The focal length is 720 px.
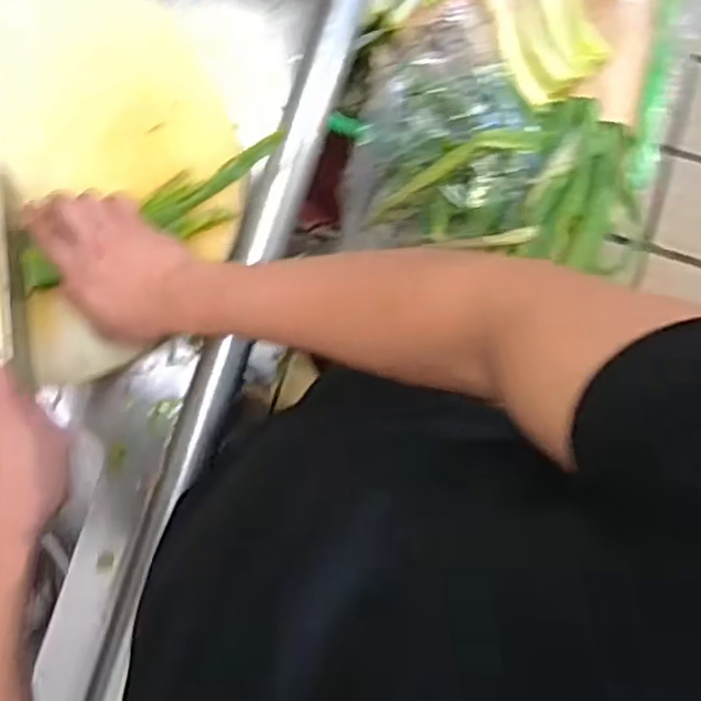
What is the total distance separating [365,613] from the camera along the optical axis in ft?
1.007

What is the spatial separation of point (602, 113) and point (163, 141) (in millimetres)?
466

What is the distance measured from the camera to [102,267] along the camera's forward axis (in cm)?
52.3

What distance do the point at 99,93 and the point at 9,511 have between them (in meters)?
0.348

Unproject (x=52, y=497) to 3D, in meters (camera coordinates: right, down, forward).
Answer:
(-0.193, 0.093, 0.467)

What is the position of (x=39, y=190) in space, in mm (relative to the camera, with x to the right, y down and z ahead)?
(-265, -134, 569)

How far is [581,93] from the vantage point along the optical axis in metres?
0.782

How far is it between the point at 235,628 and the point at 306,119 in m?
0.451

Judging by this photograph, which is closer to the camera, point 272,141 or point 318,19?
point 272,141

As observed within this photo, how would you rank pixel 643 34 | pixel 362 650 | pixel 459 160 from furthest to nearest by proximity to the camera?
pixel 643 34 → pixel 459 160 → pixel 362 650

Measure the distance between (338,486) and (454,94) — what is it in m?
0.446

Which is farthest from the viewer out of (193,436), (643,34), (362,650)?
(643,34)

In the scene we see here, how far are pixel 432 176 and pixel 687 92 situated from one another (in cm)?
100.3

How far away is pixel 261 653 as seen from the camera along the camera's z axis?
318mm

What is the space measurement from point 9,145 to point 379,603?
0.482m

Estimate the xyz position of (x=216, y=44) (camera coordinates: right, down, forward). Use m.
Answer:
(-0.128, -0.295, 0.650)

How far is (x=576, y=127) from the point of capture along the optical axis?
752 millimetres

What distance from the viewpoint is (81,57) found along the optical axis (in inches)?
22.57

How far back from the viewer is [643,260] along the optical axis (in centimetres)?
148.0

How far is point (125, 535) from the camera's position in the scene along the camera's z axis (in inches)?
26.65

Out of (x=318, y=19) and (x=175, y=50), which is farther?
(x=318, y=19)

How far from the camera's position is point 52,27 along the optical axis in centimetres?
56.5
